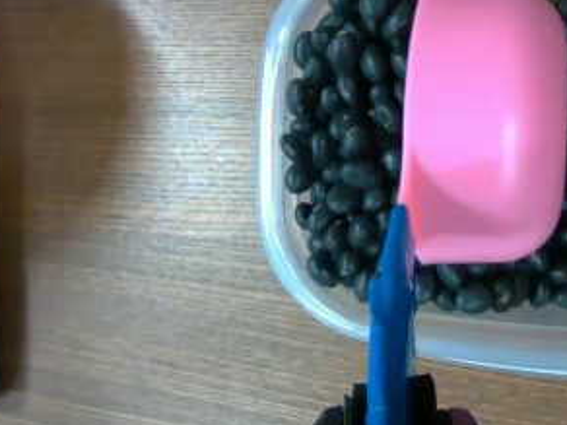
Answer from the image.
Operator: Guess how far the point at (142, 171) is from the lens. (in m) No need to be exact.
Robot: 0.29 meters
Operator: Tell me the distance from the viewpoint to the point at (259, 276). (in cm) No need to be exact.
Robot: 27 centimeters
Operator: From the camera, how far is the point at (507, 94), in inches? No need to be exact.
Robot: 5 inches
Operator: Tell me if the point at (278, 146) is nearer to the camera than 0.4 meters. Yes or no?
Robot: yes
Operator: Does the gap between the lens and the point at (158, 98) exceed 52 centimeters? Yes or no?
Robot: no
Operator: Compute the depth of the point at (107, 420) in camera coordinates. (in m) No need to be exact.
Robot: 0.31 meters
